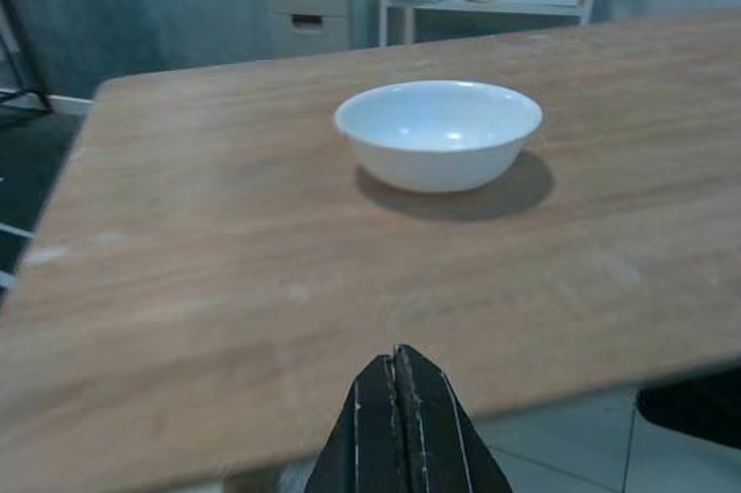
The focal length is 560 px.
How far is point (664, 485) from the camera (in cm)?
85.4
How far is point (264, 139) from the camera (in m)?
0.482
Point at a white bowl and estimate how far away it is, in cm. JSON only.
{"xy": [427, 136], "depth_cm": 43.7}
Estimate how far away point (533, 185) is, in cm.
37.9
